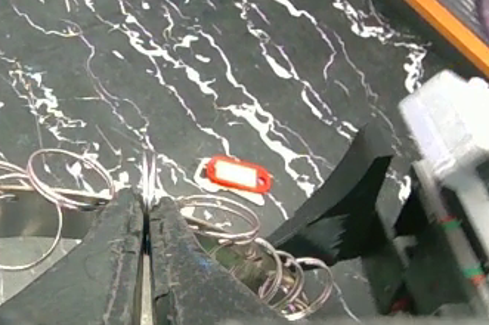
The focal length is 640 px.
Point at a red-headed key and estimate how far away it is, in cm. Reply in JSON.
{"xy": [238, 175], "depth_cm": 46.2}
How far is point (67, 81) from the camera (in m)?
0.478
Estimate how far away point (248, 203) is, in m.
0.455
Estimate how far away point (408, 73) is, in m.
0.554
